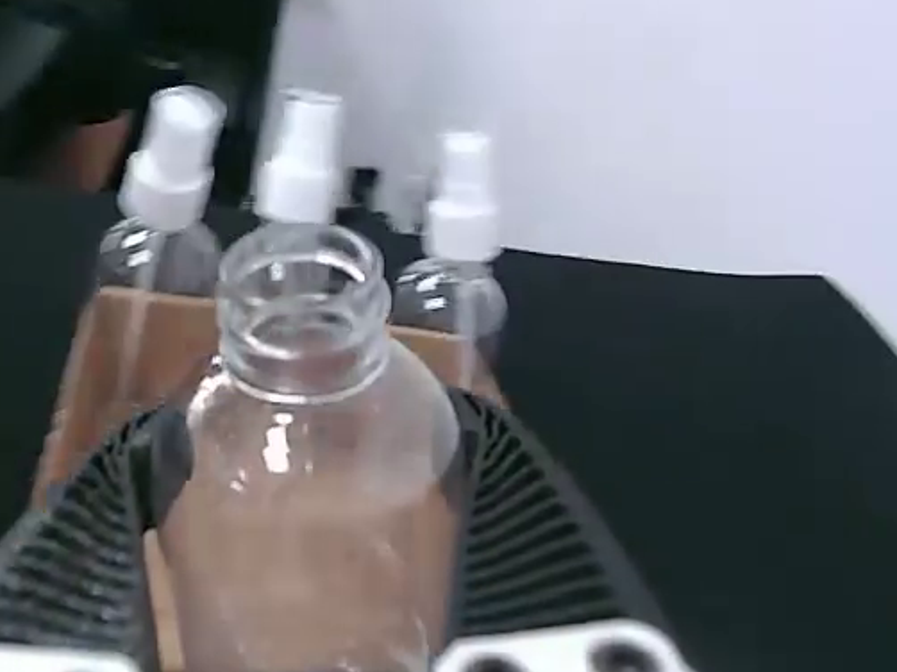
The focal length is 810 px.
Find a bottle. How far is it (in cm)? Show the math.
Pixel: (311, 531)
Edges: (196, 393), (458, 429)
Span in the image = √((458 - 196)² + (429 - 393)²) = 264 px
True span ≈ 3.6 cm
Depth = focal length · true span / span in the image = 810 · 3.6 / 264 = 11.0 cm
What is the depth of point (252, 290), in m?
0.10
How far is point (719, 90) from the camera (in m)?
0.76
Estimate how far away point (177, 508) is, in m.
0.10
